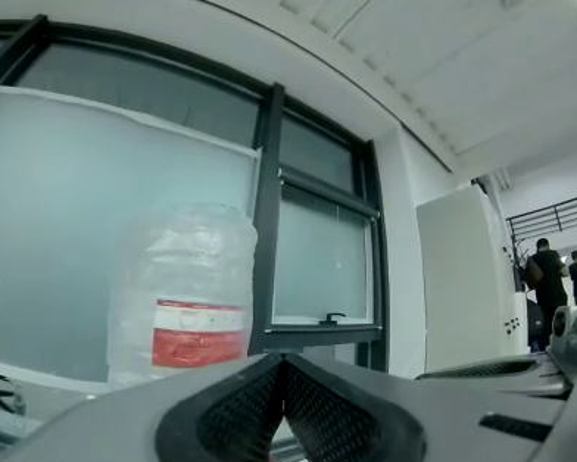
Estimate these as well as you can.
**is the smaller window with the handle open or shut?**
the window with the handle looks shut.

**What distance is the spot at x=183, y=311 from the camera at (inches)? Tell me briefly.**
Approximately 11.2 inches.

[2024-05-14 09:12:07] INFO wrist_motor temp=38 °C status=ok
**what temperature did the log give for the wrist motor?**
38 °c

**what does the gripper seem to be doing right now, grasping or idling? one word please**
idling

**How far into the scene is pixel x=406, y=350, counting from the camera (inches)? Answer in a sentence.**
Its depth is about 44.1 inches.

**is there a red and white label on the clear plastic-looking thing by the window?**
yes, there is

